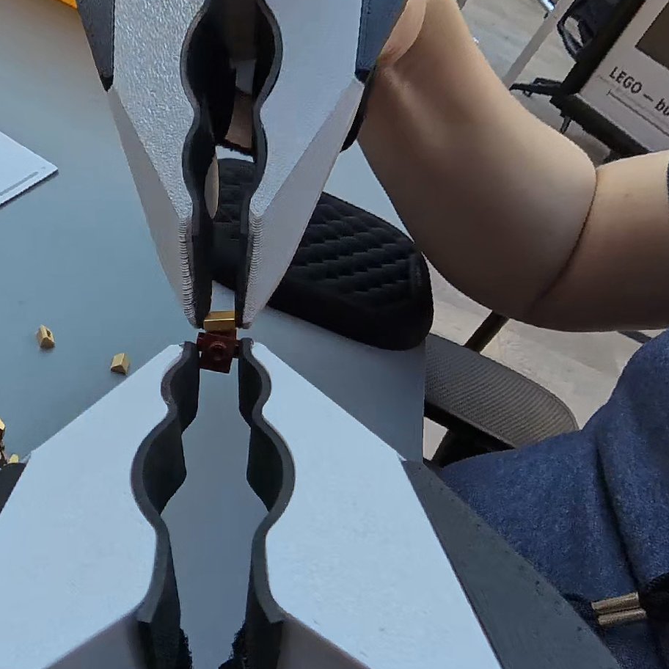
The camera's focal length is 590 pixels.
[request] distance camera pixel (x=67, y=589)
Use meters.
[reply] around 0.066 meters
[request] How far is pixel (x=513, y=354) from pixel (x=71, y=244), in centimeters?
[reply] around 164.4 centimeters
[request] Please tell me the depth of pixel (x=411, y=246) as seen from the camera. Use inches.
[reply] around 18.1 inches
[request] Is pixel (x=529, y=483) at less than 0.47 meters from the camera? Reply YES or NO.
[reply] YES
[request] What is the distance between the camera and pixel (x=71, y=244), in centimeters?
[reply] around 32.1 centimeters
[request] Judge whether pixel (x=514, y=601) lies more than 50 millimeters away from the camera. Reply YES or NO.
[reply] YES
